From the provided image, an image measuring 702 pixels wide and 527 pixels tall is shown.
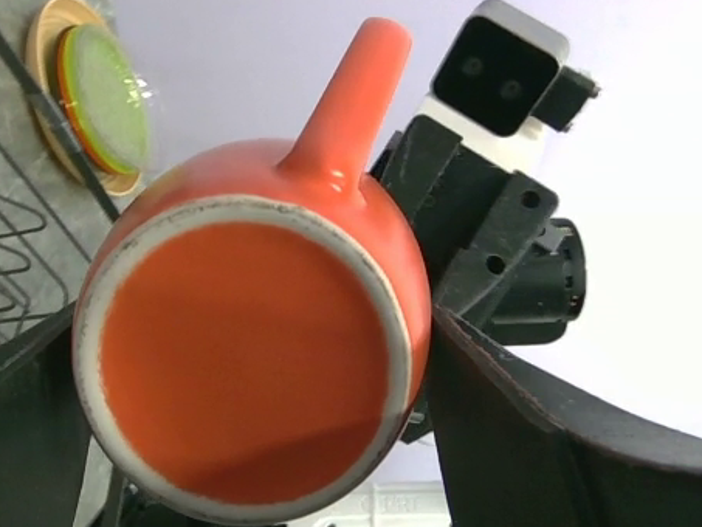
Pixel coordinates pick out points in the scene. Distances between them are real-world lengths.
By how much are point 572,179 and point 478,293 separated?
613mm

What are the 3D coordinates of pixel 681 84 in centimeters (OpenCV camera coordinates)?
(38.1, -20.8, 72.9)

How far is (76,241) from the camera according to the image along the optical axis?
1.798 ft

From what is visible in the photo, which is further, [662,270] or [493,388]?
[662,270]

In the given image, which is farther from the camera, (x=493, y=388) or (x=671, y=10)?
(x=671, y=10)

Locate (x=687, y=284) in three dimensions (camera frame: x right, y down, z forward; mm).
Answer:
(407, 25, 775)

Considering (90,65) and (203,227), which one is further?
(90,65)

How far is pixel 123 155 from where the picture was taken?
1.924 feet

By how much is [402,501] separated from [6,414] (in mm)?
484

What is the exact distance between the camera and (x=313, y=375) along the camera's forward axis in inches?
4.03

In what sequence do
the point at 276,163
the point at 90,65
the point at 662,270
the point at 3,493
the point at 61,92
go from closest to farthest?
1. the point at 3,493
2. the point at 276,163
3. the point at 61,92
4. the point at 90,65
5. the point at 662,270

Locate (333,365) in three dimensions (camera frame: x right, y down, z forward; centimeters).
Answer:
(-0.3, 1.7, 10.2)

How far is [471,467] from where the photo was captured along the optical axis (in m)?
0.114

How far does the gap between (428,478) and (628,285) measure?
364mm

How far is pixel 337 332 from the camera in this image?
100 mm

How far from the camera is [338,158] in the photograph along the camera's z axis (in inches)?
4.20

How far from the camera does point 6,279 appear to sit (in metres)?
0.441

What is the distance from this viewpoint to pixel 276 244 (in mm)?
95

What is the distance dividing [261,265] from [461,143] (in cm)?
16.7

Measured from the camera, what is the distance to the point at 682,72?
72.6 centimetres

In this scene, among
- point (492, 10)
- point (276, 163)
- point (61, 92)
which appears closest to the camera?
point (276, 163)

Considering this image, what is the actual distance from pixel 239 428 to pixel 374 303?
3.2 cm

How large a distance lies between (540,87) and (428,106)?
0.044 meters
